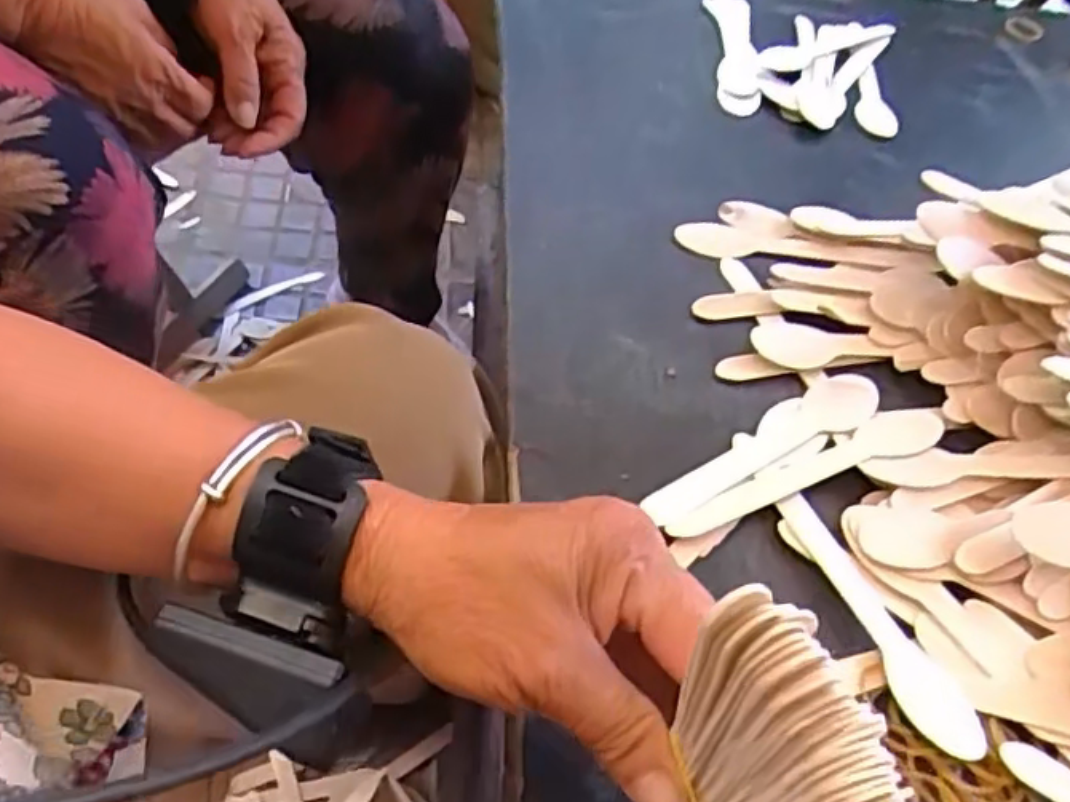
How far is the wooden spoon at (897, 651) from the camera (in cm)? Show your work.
Edges: (775, 505), (979, 761)
Actual size across the view ≈ 14.0 cm
Size in pixels = √((979 − 775)² + (761 − 505)²) = 327 px
Focal length ≈ 890 px
Distance from the camera = focal length × actual size / size in pixels = 890 × 14.0 / 327 = 38.1 cm
